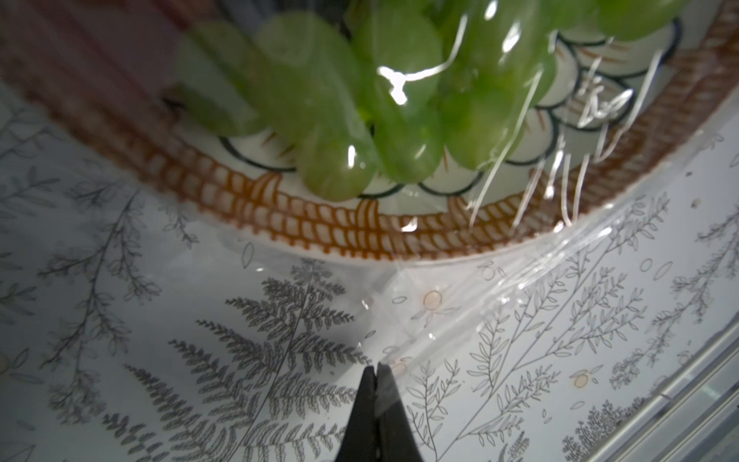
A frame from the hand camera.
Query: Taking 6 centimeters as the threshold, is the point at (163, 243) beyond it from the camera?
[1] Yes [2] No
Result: 1
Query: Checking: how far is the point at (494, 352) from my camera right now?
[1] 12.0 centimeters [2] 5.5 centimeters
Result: 1
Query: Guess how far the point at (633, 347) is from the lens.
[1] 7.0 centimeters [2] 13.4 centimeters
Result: 2
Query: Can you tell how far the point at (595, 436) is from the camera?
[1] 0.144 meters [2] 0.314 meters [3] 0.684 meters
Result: 1
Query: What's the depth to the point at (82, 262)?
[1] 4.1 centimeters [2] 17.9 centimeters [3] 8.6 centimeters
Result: 3
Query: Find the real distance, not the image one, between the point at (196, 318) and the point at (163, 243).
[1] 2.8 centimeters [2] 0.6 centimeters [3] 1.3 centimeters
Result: 1
